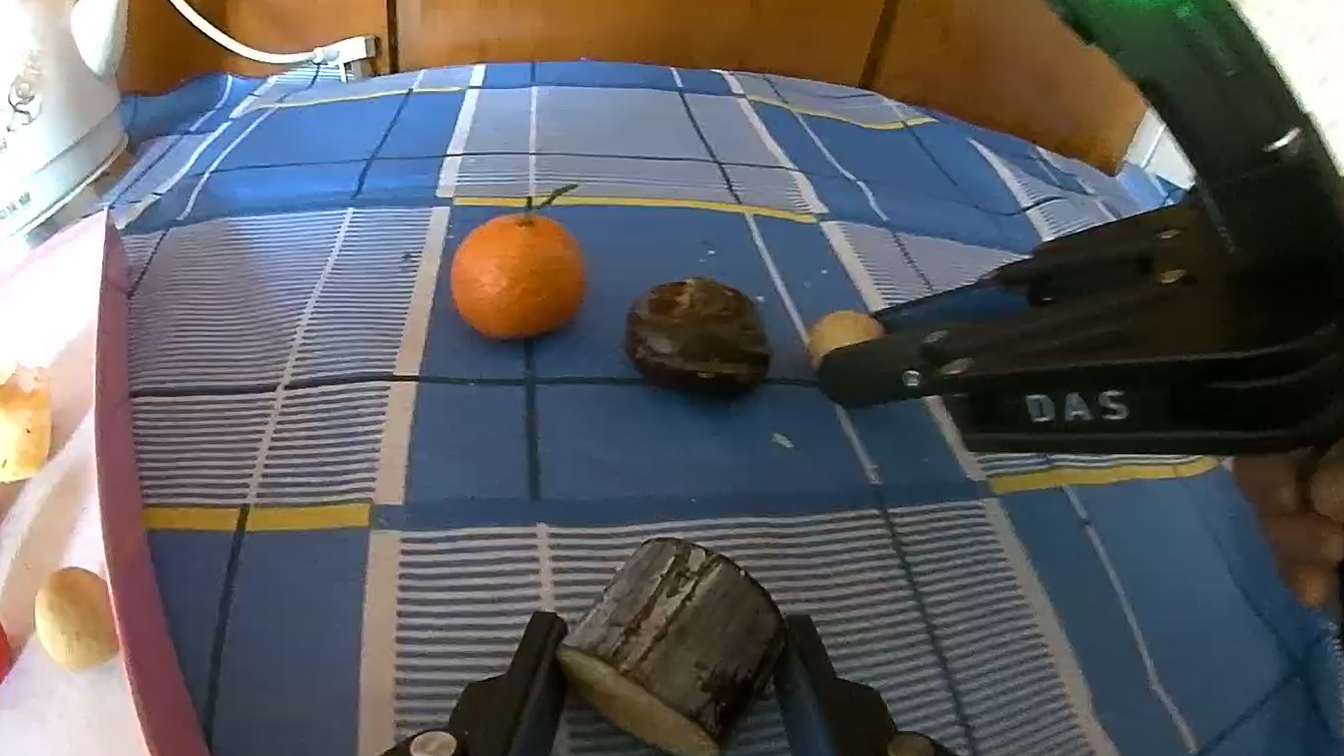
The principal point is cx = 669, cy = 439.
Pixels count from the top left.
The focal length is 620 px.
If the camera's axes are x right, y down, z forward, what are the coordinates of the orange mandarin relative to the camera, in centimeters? [-4.3, -5.5, 16.8]
